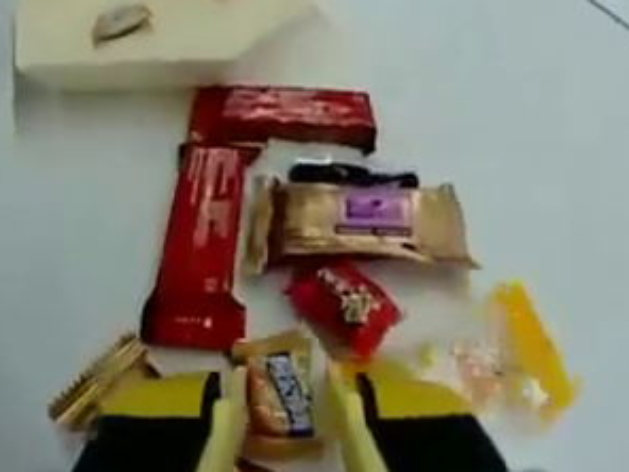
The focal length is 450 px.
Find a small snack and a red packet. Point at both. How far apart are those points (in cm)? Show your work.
Small snack: pixel (336, 296), depth ≈ 14.3 cm
Red packet: pixel (190, 311), depth ≈ 14.4 cm
Gap across the image ≈ 5.0 cm
Depth gap = 14.4 - 14.3 = 0.1 cm
Straight-line distance = √(gap across the image² + depth gap²) = √(5.0² + 0.1²) = 5.0 cm
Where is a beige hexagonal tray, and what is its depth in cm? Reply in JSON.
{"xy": [205, 20], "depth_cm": 26.3}
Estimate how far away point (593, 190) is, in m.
0.191
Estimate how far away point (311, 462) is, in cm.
12.2
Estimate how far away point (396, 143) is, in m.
0.207
